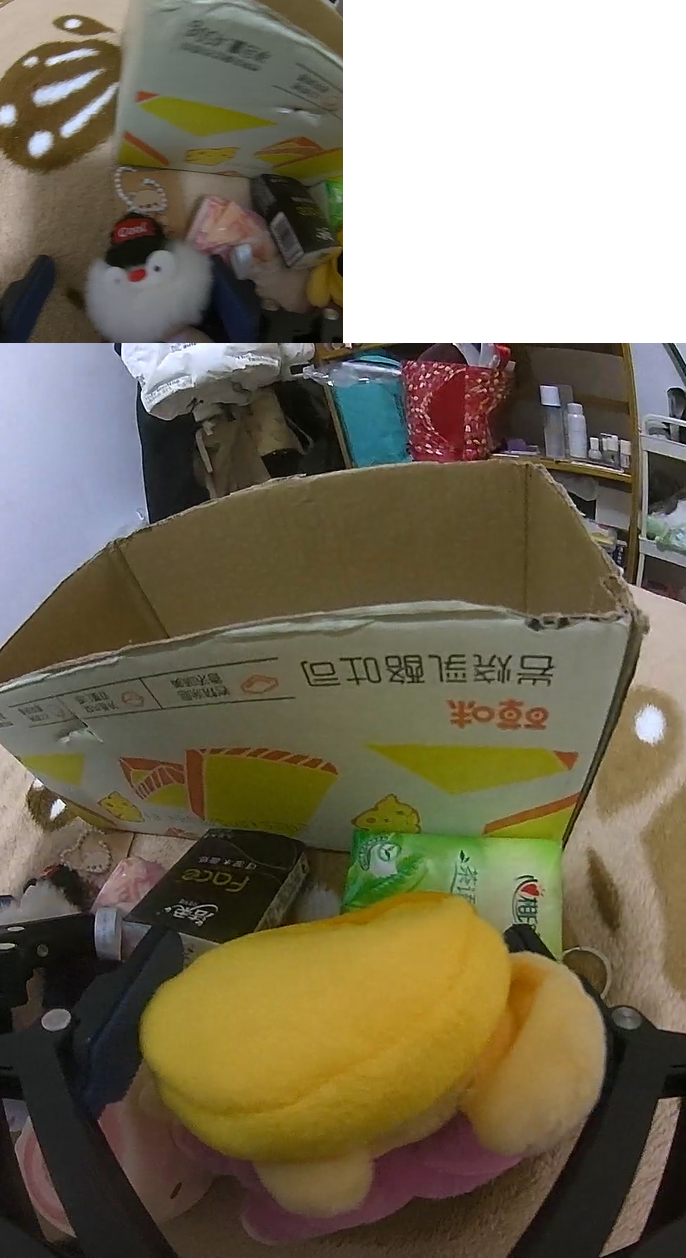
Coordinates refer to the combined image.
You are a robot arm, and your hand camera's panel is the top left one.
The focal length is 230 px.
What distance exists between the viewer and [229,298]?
0.080 metres

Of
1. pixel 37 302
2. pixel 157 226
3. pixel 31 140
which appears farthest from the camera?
pixel 31 140

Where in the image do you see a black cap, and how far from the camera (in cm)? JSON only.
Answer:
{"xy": [136, 250], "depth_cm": 9.2}

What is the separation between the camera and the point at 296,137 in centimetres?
10.2

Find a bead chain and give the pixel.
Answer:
[162,199]

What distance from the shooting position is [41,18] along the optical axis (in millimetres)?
173

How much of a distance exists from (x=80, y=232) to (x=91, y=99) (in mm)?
91

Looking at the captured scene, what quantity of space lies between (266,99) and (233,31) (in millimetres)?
34

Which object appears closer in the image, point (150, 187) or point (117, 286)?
point (117, 286)

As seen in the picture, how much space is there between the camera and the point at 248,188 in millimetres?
161

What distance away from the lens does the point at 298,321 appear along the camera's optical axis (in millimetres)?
59

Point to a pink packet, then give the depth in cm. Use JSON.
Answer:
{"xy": [227, 229], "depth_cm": 12.2}

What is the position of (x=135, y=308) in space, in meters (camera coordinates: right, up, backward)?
(-0.013, -0.055, -0.081)

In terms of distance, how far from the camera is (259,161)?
0.433ft

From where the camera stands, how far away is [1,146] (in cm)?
11.7

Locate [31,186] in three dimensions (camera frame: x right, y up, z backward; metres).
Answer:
(-0.080, -0.007, -0.117)

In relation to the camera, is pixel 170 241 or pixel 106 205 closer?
pixel 170 241

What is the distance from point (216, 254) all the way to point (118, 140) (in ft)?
0.256

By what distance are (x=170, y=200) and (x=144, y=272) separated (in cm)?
5.8

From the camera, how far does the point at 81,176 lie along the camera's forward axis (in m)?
0.128
